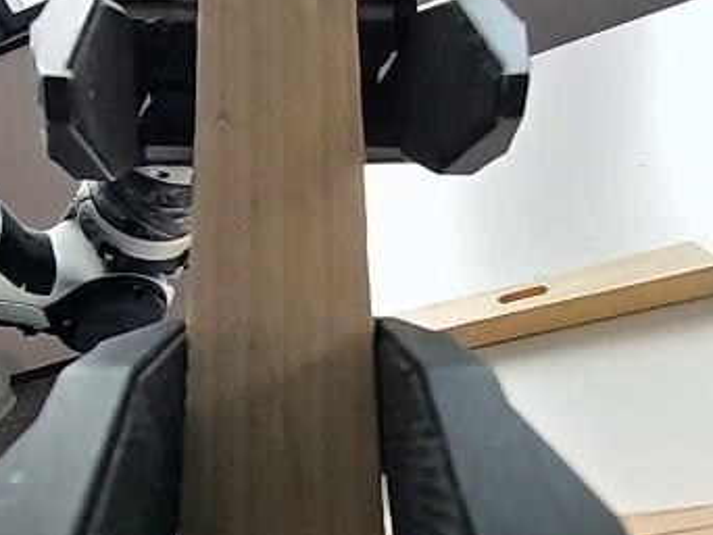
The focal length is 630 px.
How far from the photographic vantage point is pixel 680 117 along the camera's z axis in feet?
1.88

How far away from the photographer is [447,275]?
491 millimetres

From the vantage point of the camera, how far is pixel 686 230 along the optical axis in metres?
0.45

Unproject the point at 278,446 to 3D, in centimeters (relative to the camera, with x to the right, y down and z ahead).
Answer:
(-1.1, 2.6, 8.9)

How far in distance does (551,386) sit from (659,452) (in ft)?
0.23

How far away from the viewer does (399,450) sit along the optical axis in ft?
0.28

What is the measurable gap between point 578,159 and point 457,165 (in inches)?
19.02

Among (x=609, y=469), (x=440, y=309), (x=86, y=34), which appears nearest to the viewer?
(x=86, y=34)

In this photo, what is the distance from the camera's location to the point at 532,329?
40.8 centimetres

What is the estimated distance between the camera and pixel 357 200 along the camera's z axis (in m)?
0.11

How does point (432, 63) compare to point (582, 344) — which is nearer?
point (432, 63)

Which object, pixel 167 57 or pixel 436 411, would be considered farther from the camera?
pixel 167 57

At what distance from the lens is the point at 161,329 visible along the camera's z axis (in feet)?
0.30

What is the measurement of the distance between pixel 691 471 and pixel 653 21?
614mm

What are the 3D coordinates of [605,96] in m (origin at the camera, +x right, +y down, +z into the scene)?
(0.242, -0.166, 0.653)

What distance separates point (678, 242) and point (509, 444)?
15.97 inches

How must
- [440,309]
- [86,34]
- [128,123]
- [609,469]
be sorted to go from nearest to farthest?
[86,34], [128,123], [609,469], [440,309]

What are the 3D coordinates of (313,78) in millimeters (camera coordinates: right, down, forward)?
(-8, -34, 115)

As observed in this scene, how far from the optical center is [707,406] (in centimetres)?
32.9

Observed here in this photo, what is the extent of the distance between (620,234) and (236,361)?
0.43m

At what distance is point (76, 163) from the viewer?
4.51 inches

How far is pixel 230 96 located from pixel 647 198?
1.473ft

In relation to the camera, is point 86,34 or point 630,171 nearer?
point 86,34
